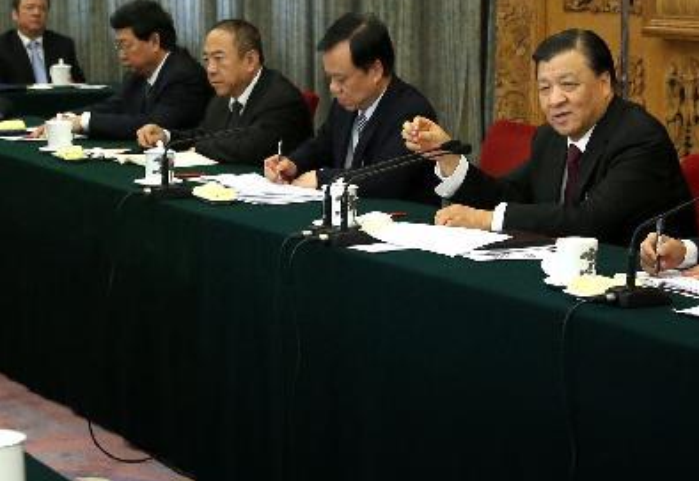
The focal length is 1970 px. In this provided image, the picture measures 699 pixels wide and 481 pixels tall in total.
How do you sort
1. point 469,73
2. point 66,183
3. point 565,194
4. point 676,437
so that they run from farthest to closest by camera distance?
point 469,73, point 66,183, point 565,194, point 676,437

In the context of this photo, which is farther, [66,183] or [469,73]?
[469,73]

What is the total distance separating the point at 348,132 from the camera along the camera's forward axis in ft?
17.9

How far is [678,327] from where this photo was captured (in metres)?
3.22

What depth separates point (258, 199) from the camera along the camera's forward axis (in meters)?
4.90

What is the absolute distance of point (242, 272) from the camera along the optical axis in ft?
14.8

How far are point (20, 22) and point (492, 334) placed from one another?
5.99m

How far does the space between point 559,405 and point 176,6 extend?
20.2 ft

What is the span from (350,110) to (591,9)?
138cm

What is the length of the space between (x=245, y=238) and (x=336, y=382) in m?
0.50

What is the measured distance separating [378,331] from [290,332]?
1.29ft

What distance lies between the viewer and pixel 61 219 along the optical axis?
5599 millimetres

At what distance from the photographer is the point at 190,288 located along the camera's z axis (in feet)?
15.7

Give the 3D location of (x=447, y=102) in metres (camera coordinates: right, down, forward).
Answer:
(0.36, -0.50, 7.13)

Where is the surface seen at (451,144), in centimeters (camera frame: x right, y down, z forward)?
(24, -22, 457)

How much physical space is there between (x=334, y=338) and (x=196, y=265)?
0.72m

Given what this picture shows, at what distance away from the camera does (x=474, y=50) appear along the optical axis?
698 cm

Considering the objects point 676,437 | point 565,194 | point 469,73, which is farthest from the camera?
point 469,73

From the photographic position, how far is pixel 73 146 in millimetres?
6106

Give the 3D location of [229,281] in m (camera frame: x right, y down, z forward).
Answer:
(-0.28, 0.09, 4.57)

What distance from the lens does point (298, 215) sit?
4.60 m

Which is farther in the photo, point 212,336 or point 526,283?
point 212,336
